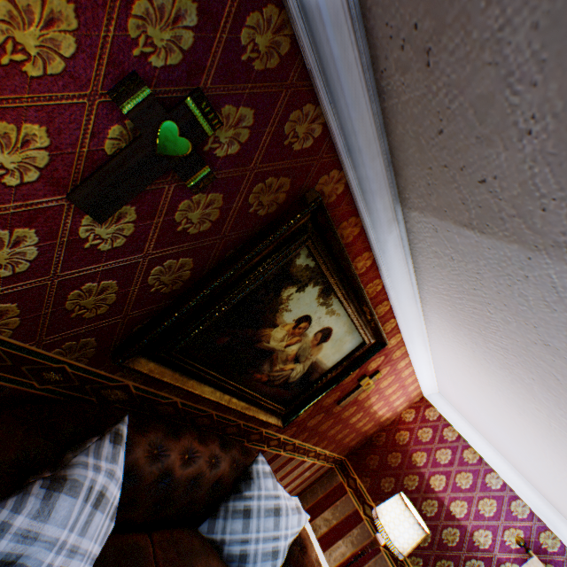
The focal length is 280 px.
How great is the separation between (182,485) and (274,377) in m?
0.97

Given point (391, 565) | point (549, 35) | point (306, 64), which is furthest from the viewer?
point (391, 565)

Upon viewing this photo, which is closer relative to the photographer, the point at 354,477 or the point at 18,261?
the point at 18,261

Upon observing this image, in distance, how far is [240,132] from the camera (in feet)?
3.96

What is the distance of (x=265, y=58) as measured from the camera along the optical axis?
43.3 inches

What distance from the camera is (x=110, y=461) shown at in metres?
1.34

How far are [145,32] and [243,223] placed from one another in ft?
2.56

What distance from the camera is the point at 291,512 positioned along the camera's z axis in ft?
7.84

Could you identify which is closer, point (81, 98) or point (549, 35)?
point (549, 35)

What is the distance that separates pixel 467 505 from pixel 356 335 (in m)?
3.54

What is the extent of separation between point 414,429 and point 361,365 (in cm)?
261

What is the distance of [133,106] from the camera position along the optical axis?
971 mm

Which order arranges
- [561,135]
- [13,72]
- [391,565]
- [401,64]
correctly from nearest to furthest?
[561,135]
[13,72]
[401,64]
[391,565]

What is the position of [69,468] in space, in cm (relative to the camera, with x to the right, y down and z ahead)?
(-88, 76, 117)

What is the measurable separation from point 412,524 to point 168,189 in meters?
4.27

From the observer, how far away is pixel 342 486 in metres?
4.75

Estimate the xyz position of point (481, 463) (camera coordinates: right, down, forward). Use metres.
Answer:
(2.90, 2.64, 4.15)

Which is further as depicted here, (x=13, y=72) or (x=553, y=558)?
(x=553, y=558)

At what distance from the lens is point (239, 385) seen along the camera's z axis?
2.16 metres

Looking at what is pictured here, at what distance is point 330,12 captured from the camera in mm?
1048

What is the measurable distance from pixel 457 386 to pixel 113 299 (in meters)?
3.87

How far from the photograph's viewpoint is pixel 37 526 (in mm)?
988

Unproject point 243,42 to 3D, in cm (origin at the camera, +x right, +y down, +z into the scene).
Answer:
(-15, -88, 104)
